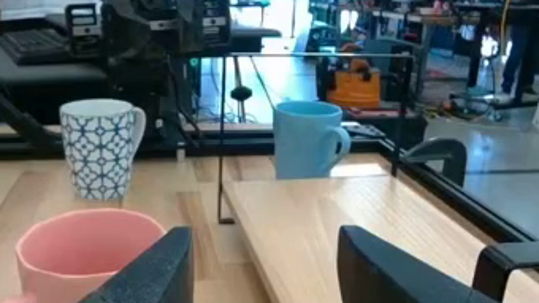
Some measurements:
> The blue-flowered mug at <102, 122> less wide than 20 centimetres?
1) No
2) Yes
2) Yes
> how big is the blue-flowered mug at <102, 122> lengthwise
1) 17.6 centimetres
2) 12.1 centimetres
2) 12.1 centimetres
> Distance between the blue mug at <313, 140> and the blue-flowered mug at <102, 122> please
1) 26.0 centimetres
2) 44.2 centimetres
1) 26.0 centimetres
